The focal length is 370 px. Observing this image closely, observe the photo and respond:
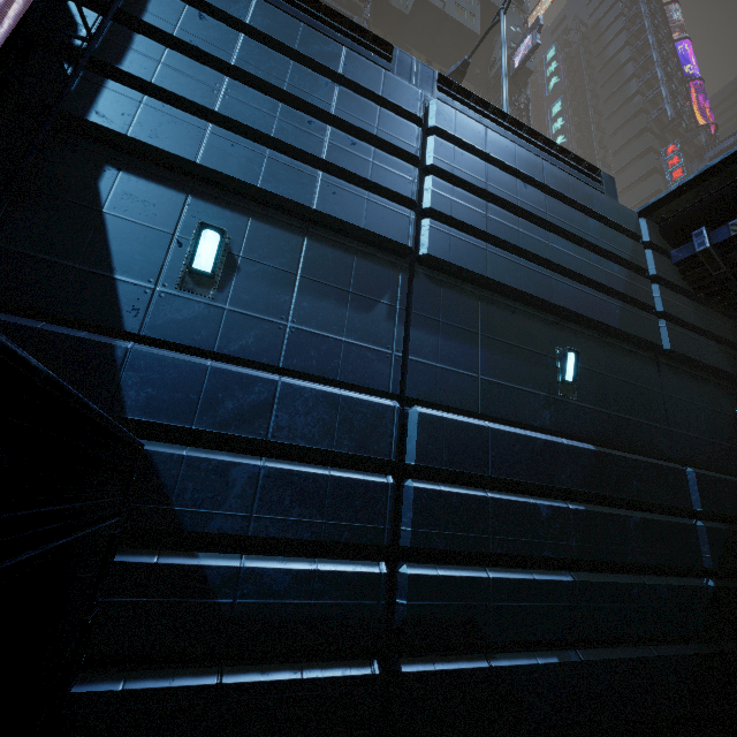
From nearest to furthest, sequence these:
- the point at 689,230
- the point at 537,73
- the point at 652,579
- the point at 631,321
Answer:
the point at 652,579 < the point at 631,321 < the point at 689,230 < the point at 537,73

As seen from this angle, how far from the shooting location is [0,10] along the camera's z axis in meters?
4.10

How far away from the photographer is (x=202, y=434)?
3.78 m

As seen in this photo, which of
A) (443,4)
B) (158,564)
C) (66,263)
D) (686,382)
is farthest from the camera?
(443,4)

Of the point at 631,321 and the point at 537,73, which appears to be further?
the point at 537,73

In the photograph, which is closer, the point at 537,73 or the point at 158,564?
the point at 158,564

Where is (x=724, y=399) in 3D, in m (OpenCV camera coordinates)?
(8.24, 0.71, 8.52)

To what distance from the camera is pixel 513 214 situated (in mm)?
6863

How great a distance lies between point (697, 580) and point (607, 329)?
14.8ft

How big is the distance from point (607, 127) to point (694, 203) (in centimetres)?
5003

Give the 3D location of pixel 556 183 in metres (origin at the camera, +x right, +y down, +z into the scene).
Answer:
(3.98, -3.90, 7.78)

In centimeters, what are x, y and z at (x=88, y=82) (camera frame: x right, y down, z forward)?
(-325, -332, 428)

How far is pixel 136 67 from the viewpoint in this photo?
15.0 feet

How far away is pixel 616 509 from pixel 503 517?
2.40m

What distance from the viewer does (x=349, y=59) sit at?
6230 millimetres

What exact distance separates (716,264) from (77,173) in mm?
11638

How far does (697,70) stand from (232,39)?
67.3 metres

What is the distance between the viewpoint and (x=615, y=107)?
44.8 m

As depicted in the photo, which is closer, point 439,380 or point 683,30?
point 439,380

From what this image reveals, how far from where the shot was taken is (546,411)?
6.09 m

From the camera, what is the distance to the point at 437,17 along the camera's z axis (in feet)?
98.2

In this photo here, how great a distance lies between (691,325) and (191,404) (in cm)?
1046

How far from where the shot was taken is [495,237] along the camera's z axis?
6504 millimetres
